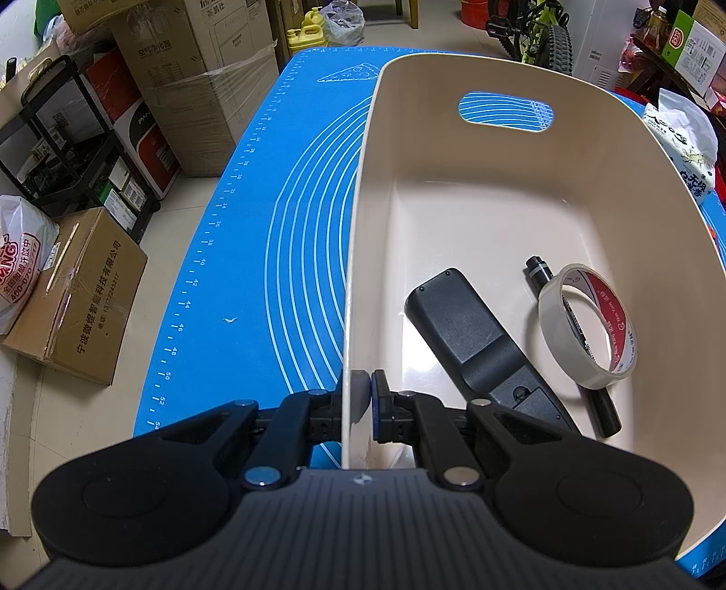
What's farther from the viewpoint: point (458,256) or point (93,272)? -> Point (93,272) is more distant.
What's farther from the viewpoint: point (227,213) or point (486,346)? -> Point (227,213) is more distant.
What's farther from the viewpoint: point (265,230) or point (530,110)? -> Point (530,110) is more distant.
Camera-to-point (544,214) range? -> It's 10.4 in away.
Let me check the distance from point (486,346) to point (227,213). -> Around 9.4 in, point to point.
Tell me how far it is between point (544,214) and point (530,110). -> I get 7.1 in.
